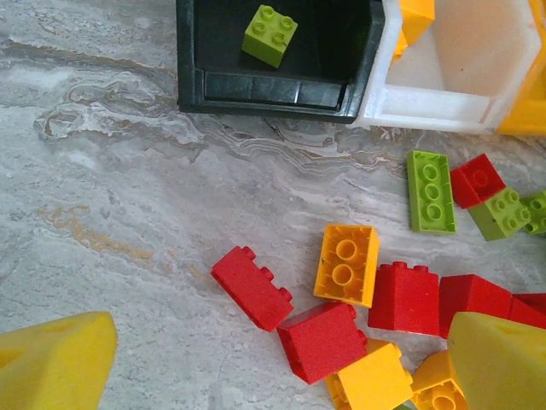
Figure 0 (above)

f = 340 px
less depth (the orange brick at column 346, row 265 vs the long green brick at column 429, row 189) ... The orange brick
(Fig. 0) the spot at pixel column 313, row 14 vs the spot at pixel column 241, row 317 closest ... The spot at pixel column 241, row 317
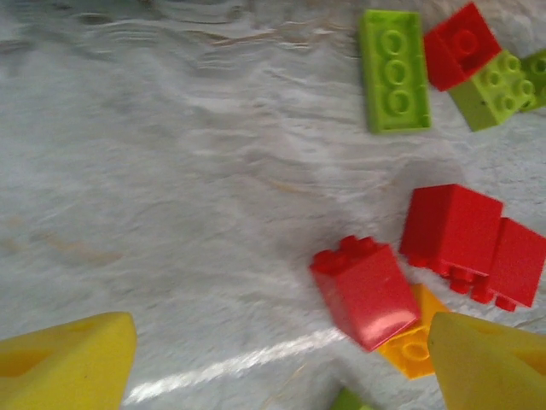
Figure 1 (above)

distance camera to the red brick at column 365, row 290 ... 14.6 centimeters
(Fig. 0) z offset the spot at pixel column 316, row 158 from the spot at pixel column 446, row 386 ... 4.7 centimeters
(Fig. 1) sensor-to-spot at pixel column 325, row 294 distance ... 16.5 centimeters
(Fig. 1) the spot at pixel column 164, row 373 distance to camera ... 15.3 centimeters
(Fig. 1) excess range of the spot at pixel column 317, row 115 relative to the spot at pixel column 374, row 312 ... 3.0 centimeters
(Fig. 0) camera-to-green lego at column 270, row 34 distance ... 24.7 centimeters
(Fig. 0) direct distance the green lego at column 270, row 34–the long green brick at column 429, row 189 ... 16.9 centimeters
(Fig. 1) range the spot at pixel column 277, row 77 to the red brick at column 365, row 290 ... 11.2 centimeters
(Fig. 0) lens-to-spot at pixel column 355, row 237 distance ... 21.3 centimeters
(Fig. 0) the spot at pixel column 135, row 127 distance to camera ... 22.5 centimeters
